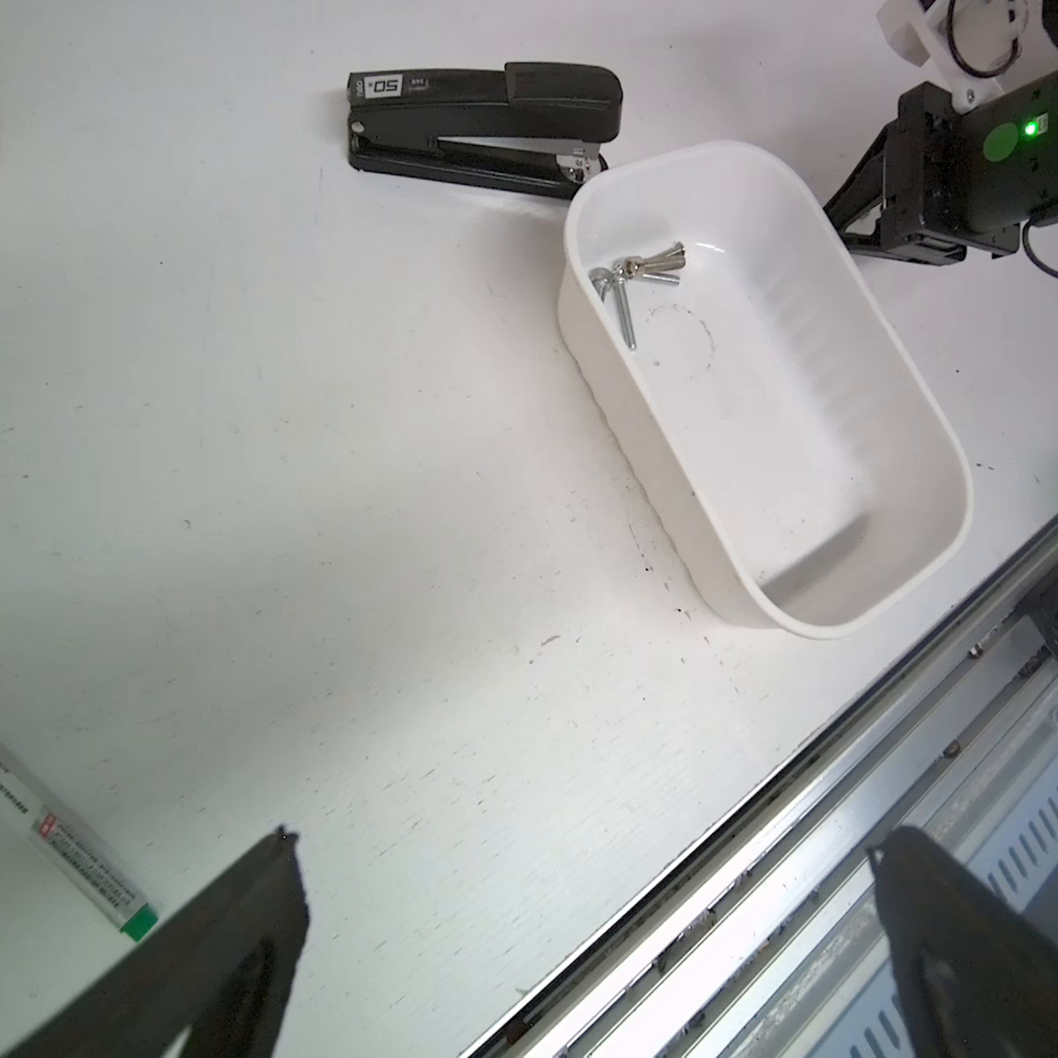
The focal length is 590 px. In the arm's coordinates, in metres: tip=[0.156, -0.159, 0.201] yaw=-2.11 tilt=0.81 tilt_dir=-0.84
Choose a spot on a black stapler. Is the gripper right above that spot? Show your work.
Black stapler: at (485, 121)
Where the gripper would land: (471, 764)
Error right in the picture ≈ -0.017 m (as if seen from straight overhead; perspective puts the point's pixel right of the landing spot)
Error up in the picture ≈ 0.308 m
Picture right, in the arm's axes = (cos(yaw), sin(yaw)) = (cos(-2.11), sin(-2.11)) = (-0.513, -0.858)
Picture up, in the arm's axes = (-sin(yaw), cos(yaw)) = (0.858, -0.513)
Move = error right × picture right + error up × picture up = -0.017 × (-0.513, -0.858) + 0.308 × (0.858, -0.513) = (0.273, -0.143) m
Goal = tip + move = (0.156, -0.159) + (0.273, -0.143) = (0.429, -0.302) m
Distance to move = √(0.273² + (-0.143)²) = 0.308 m
Lined up (within 0.02 m)? 0.308 ≥ 0.02, so no
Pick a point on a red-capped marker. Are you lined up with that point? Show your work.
Red-capped marker: at (0, 791)
Where the gripper would land: (471, 764)
Error right in the picture ≈ -0.172 m
Error up in the picture ≈ -0.005 m
Picture right, in the arm's axes = (cos(yaw), sin(yaw)) = (cos(-2.11), sin(-2.11)) = (-0.513, -0.858)
Picture up, in the arm's axes = (-sin(yaw), cos(yaw)) = (0.858, -0.513)
Move = error right × picture right + error up × picture up = -0.172 × (-0.513, -0.858) + (-0.005) × (0.858, -0.513) = (0.084, 0.150) m
Goal = tip + move = (0.156, -0.159) + (0.084, 0.150) = (0.240, -0.009) m
Distance to move = √(0.084² + 0.150²) = 0.172 m
Lined up (within 0.02 m)? 0.172 ≥ 0.02, so no
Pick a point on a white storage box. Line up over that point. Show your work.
White storage box: at (943, 438)
Where the gripper would land: (471, 764)
Error right in the picture ≈ 0.239 m
Error up in the picture ≈ 0.157 m
Picture right, in the arm's axes = (cos(yaw), sin(yaw)) = (cos(-2.11), sin(-2.11)) = (-0.513, -0.858)
Picture up, in the arm's axes = (-sin(yaw), cos(yaw)) = (0.858, -0.513)
Move = error right × picture right + error up × picture up = 0.239 × (-0.513, -0.858) + 0.157 × (0.858, -0.513) = (0.012, -0.286) m
Goal = tip + move = (0.156, -0.159) + (0.012, -0.286) = (0.168, -0.445) m
Distance to move = √(0.012² + (-0.286)²) = 0.286 m
Lined up to begin with (within 0.02 m)? 0.286 ≥ 0.02, so no
